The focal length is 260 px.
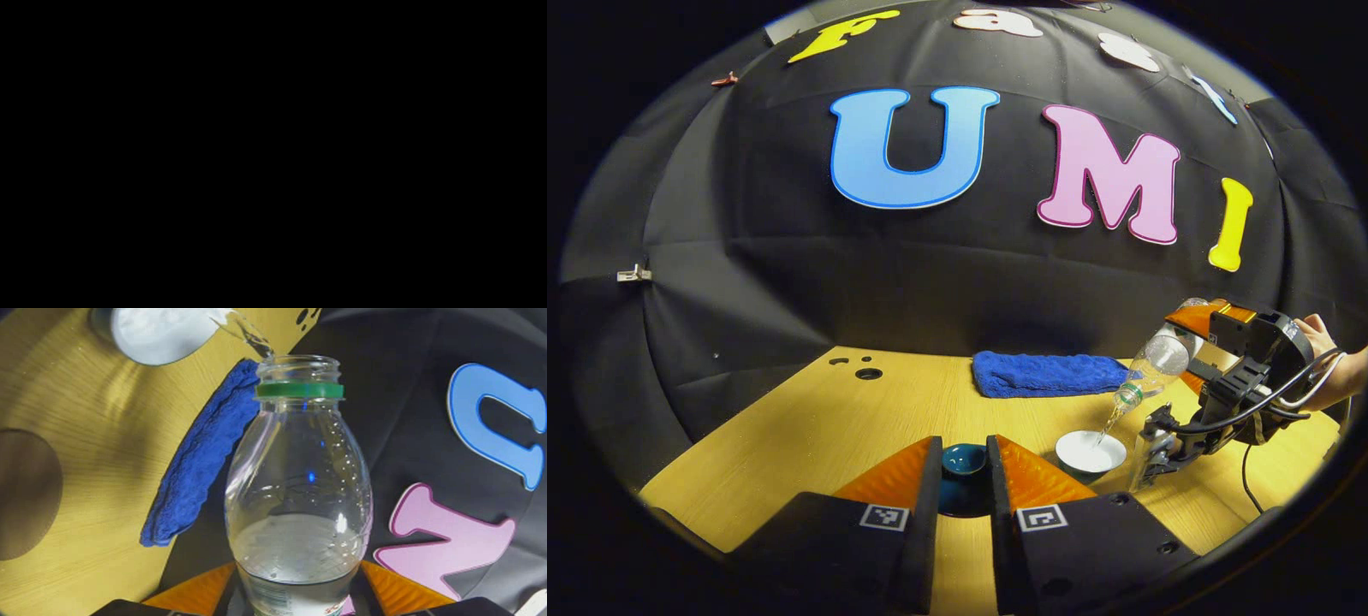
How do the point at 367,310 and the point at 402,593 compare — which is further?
the point at 367,310

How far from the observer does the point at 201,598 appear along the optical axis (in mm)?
91

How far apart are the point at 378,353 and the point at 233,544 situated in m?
0.492

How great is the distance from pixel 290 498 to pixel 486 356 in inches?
22.11

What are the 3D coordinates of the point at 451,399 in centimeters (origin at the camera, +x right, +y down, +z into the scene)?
(35.3, -15.0, 39.6)

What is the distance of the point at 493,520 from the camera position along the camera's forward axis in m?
0.350

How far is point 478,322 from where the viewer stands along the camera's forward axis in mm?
300

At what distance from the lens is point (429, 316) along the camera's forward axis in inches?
13.63

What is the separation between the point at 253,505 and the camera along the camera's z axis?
0.090m

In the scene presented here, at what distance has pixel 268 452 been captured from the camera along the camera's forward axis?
0.291ft

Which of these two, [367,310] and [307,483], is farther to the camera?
[367,310]

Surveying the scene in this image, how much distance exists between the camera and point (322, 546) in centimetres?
8.7

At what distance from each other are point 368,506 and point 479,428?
484 mm

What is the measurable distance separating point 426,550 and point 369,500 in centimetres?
41.5

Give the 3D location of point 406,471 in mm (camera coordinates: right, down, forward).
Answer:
(249, 18, 420)

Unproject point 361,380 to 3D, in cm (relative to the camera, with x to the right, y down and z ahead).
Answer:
(17.5, -19.0, 46.0)

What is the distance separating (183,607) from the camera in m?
0.081

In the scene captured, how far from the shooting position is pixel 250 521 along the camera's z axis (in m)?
0.091

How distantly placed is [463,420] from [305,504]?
1.614 ft

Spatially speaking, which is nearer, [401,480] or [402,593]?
[402,593]

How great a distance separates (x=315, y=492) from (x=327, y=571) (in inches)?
1.54
